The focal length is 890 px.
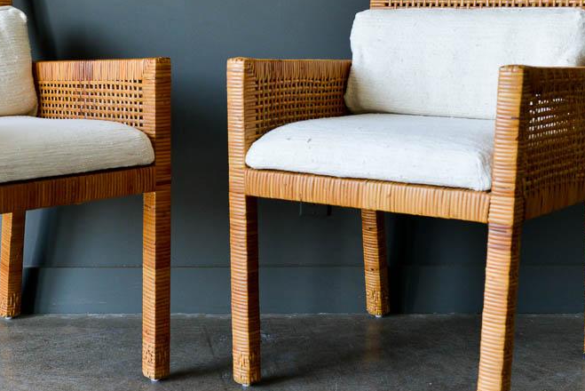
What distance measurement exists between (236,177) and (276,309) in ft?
2.21

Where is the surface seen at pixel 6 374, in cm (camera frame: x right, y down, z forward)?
(-61, 38, 187)

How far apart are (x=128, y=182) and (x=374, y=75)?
611mm

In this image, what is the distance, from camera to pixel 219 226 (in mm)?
2355

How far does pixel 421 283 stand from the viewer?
2.38 meters

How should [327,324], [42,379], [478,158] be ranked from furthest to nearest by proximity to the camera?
[327,324] > [42,379] > [478,158]

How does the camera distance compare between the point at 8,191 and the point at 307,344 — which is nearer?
the point at 8,191

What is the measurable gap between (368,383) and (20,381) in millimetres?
718

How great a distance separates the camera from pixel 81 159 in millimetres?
1667

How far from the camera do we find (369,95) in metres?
2.01

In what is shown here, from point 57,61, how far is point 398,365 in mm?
1027

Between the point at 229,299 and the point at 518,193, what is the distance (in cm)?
105

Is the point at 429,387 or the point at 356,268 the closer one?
the point at 429,387

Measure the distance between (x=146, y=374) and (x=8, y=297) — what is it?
58 centimetres

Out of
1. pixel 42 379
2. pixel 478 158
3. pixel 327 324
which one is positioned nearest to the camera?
pixel 478 158

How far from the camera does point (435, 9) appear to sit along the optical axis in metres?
2.00

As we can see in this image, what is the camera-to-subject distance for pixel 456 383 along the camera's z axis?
6.17 feet

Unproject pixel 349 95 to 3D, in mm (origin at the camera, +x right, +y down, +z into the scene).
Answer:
(129, -228, 2040)

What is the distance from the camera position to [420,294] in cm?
238

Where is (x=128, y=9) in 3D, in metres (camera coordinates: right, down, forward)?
(-0.42, -0.48, 2.26)

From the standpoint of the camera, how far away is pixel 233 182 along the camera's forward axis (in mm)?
1794

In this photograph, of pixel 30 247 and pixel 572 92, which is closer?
pixel 572 92

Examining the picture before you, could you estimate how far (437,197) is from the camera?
1547 millimetres
